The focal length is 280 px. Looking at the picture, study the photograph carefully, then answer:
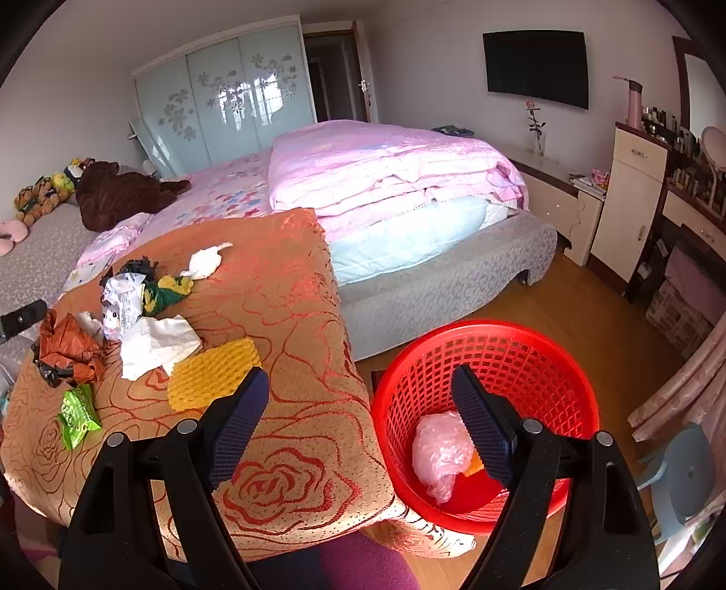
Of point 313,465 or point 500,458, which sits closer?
point 500,458

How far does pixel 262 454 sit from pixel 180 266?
31.6cm

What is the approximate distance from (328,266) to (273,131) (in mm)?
3559

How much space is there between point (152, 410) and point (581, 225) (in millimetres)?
1643

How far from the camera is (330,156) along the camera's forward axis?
2.478 feet

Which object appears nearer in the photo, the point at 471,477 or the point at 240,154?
the point at 471,477

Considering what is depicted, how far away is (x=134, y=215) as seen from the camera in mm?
1073

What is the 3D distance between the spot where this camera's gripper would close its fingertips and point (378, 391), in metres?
0.108

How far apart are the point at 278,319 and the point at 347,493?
0.158 metres

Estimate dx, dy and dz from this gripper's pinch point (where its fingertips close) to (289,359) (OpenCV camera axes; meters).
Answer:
(-0.055, 0.009, 0.076)

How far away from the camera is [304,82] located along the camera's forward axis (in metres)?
2.713

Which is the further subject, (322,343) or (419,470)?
(419,470)

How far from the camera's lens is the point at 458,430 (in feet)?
0.958

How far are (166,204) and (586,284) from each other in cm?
227.6

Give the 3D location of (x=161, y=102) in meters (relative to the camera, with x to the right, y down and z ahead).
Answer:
(-2.501, -2.478, 2.162)

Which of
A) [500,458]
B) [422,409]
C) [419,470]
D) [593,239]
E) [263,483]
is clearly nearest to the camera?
[500,458]

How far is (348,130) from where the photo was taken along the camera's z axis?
1332 mm

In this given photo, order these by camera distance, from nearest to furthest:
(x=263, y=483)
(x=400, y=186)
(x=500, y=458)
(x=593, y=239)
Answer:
(x=500, y=458) → (x=263, y=483) → (x=400, y=186) → (x=593, y=239)

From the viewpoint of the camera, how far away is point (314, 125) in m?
1.860

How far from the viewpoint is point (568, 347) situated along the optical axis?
814 mm

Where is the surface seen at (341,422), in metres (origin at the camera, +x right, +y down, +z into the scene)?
(-0.012, 0.077, 0.162)

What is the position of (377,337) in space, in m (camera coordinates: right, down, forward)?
(0.055, 0.120, 0.871)

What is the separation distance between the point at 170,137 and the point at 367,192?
138.79 inches

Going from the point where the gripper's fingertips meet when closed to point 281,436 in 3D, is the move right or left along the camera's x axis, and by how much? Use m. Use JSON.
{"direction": "left", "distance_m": 0.051}

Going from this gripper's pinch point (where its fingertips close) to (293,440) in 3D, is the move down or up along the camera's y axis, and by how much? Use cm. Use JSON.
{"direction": "down", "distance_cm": 5.2}

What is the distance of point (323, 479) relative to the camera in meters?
0.134

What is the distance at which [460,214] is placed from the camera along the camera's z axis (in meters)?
0.823
